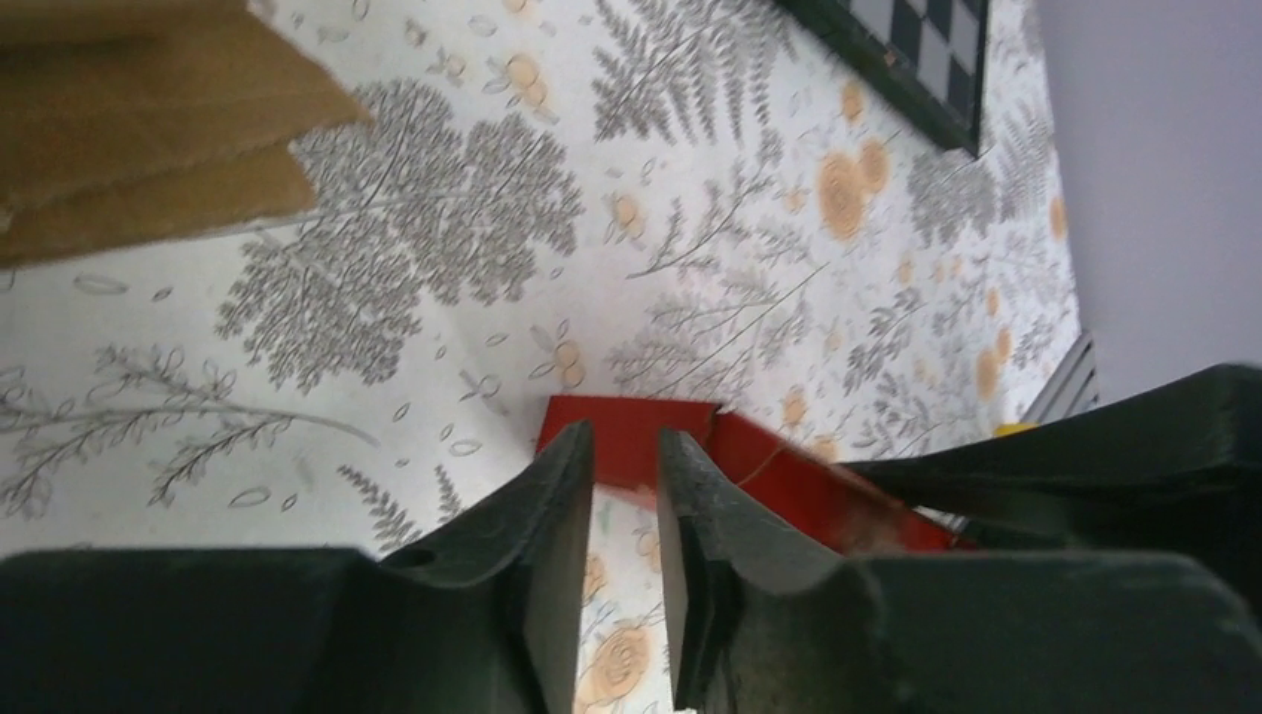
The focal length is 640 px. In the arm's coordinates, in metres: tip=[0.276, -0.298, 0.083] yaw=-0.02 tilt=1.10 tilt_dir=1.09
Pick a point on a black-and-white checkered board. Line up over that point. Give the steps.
Black-and-white checkered board: pixel (926, 29)
Where the gripper would land: (478, 430)
Gap right in the picture: about 0.259 m
Gap up in the picture: about 0.221 m
Picture right, in the arm's axes = (cos(yaw), sin(yaw)) = (cos(-0.02), sin(-0.02)) = (1.000, -0.020)
Picture up, in the arm's axes = (-sin(yaw), cos(yaw)) = (0.020, 1.000)
Move = gap right * picture right + gap up * picture up = 0.259 * (1.000, -0.020) + 0.221 * (0.020, 1.000) = (0.263, 0.216) m
Goal = tip + move = (0.276, -0.298) + (0.263, 0.216) = (0.539, -0.082) m
Length of the move = sqrt(0.263^2 + 0.216^2) = 0.340 m
Lined up before the move (within 0.02 m)? 0.340 >= 0.02, so no
